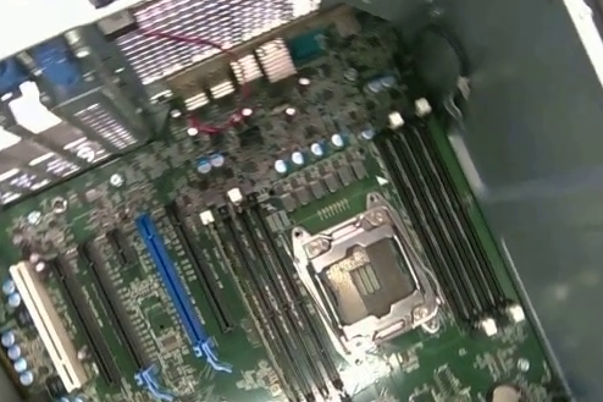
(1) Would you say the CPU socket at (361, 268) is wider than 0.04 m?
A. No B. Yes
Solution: B
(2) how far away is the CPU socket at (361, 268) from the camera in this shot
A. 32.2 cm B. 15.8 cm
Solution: A
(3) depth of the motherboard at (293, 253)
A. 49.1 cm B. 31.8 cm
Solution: B
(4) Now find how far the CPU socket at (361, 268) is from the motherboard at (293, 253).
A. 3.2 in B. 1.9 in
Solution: B
